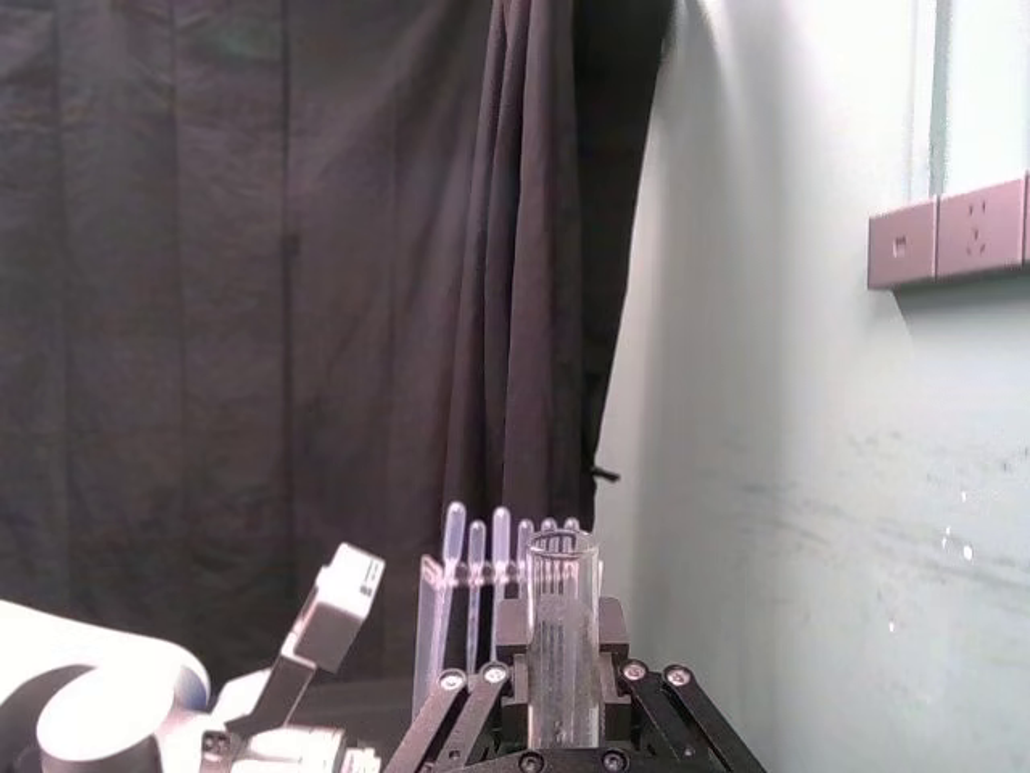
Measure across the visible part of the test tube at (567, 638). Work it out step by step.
Actual size ≈ 1.6 cm
Opposite edges: (529, 640), (597, 638)
Apparent size = √((597 - 529)² + (640 - 638)²) = 68 px
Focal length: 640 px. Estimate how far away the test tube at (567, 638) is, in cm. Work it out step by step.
Distance from the camera = focal length × actual size / apparent size = 640 × 1.6 / 68 = 15.1 cm
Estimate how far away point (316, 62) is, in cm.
112.2
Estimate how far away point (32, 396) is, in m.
1.067
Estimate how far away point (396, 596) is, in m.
1.173
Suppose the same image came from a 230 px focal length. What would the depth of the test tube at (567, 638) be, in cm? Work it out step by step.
Distance from the camera = focal length × actual size / apparent size = 230 × 1.6 / 68 = 5.4 cm
